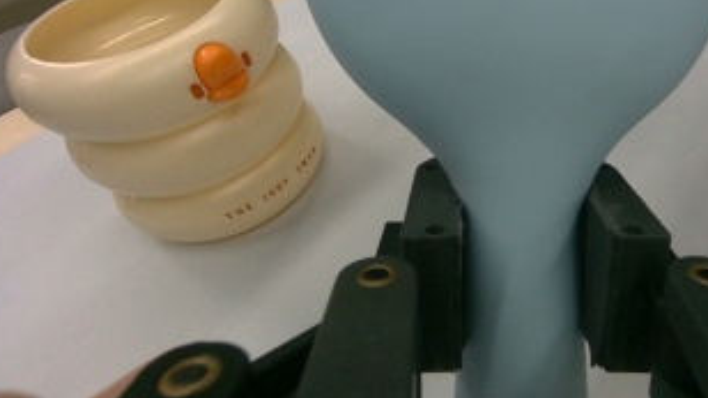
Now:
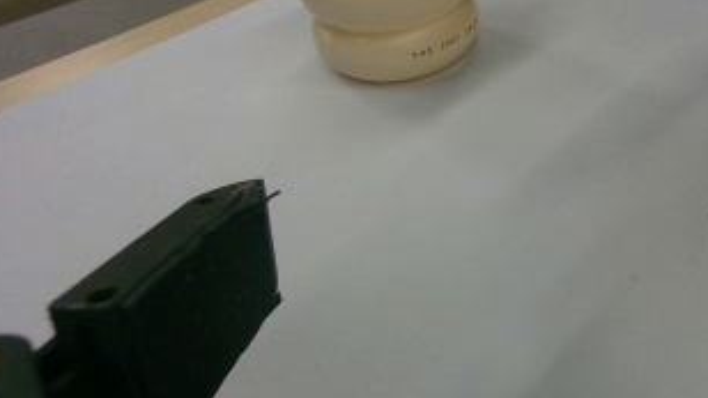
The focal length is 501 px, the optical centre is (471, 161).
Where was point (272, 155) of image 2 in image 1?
[48, 372]
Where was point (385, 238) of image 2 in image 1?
out of view
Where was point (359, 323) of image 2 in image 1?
out of view
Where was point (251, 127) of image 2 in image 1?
[31, 324]
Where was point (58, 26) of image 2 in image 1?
out of view
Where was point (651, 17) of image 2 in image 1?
hidden
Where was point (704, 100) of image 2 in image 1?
hidden
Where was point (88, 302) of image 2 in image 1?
on the gripper
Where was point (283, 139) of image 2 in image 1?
[68, 342]
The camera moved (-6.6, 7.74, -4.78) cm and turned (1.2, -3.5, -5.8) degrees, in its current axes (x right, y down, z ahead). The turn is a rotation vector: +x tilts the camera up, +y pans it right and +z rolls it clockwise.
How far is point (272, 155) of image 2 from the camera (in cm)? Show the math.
Match in image 1: (48, 372)
Lens distortion: small
Without the rotation = (48, 372) rotated by (-1.2, 3.5, 5.8) degrees = (76, 333)
Parallax in x = 76 − 272 = -196 px
Pixels from centre = 76 − 471 = -395 px
Depth = (focal length × move right − pixels from centre × move ahead) ÷ parallax = (501 × (-6.6) − (-395) × (-4.78)) ÷ (-196) = (-3306.6 − 1888.1) ÷ (-196) = -5194.7 ÷ (-196) = 26.5 cm
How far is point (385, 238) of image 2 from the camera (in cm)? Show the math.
Match in image 1: out of view, so can't triangulate
Depth ≈ 21.7 cm
